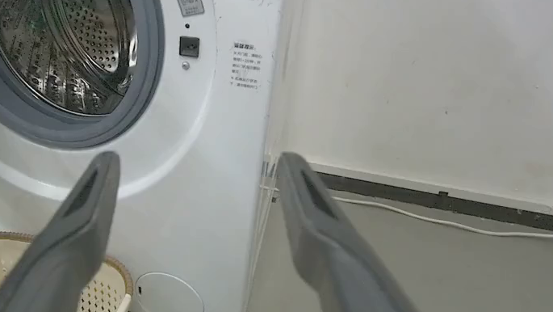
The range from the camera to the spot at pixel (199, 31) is 41cm.
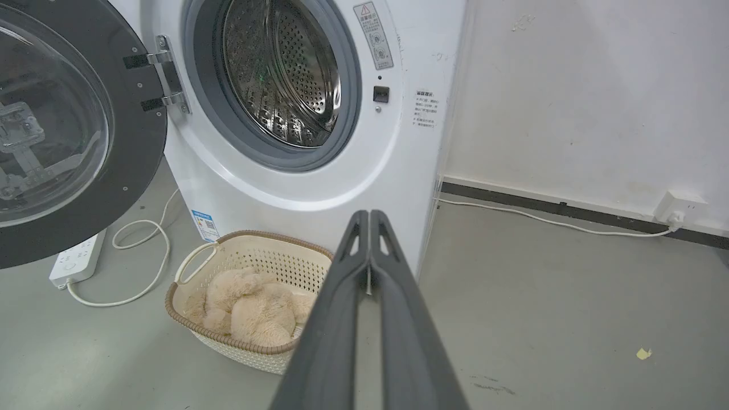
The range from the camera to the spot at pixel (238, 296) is 54cm.
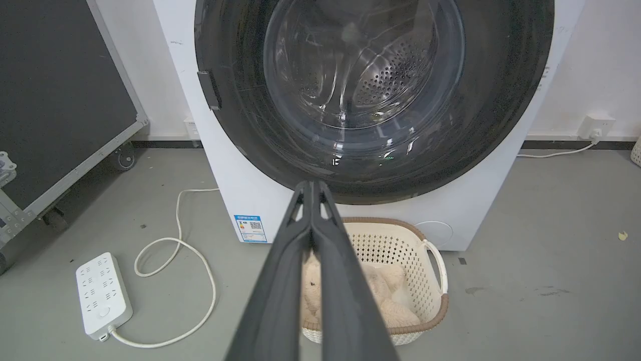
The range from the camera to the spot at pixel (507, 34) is 30cm.
